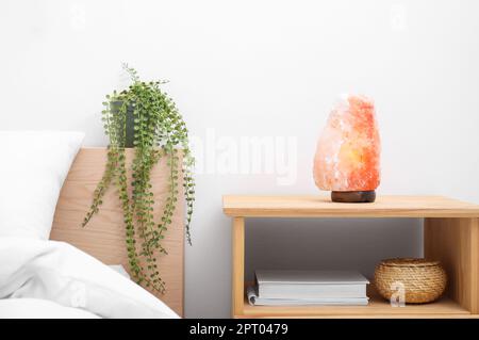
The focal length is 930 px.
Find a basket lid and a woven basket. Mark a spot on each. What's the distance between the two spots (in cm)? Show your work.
Basket lid: pixel (409, 262), depth ≈ 218.7 cm
Woven basket: pixel (412, 279), depth ≈ 211.7 cm
Gap in the image plane ≈ 3.2 cm
Depth gap = 218.7 - 211.7 = 7.0 cm
Straight-line distance = √(gap in the image plane² + depth gap²) = √(3.2² + 7.0²) = 7.7 cm
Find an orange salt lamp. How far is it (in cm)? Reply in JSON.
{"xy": [349, 151], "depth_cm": 213.3}
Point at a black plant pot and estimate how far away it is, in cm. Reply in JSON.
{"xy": [129, 122], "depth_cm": 224.9}
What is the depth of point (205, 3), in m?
2.41
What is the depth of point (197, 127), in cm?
240.2
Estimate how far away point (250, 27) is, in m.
2.41
